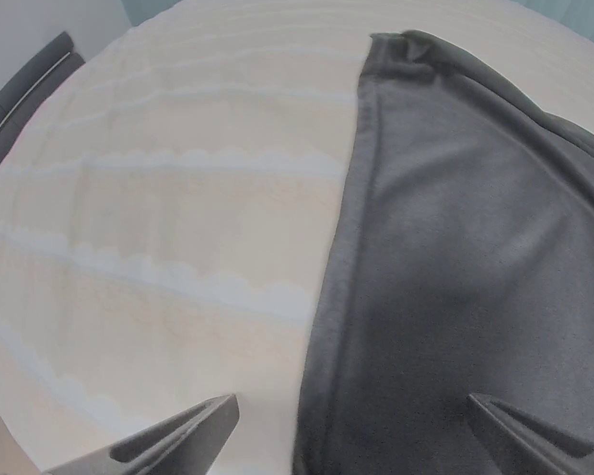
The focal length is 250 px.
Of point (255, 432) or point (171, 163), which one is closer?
point (255, 432)

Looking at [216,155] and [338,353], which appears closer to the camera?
[338,353]

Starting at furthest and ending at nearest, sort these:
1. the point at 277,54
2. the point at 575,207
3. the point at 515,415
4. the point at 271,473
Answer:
1. the point at 277,54
2. the point at 575,207
3. the point at 271,473
4. the point at 515,415

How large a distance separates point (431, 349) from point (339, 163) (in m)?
0.11

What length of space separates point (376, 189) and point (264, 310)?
81mm

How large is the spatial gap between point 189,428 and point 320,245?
0.09m

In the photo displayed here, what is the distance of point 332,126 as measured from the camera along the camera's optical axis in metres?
0.16

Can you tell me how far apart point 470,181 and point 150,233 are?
0.18 metres

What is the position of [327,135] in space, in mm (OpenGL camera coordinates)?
(17, 64, -153)

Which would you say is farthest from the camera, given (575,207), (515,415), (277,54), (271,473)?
(277,54)

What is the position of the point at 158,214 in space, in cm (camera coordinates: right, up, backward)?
(-8.3, 1.6, -14.6)

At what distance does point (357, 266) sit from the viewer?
0.11m

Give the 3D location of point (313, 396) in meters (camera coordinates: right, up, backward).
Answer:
(0.004, -0.060, -0.083)

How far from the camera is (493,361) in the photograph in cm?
7.4

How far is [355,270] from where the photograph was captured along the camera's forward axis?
105mm

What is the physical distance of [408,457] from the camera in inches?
2.49

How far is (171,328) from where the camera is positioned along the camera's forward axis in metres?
0.11

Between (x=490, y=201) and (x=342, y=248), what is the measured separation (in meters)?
0.09

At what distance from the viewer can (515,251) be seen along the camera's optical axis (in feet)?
0.31

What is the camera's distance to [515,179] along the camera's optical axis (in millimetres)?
115

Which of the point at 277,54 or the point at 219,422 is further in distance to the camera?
the point at 277,54

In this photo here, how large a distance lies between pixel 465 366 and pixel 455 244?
57 millimetres

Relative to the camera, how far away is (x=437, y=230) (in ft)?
0.35
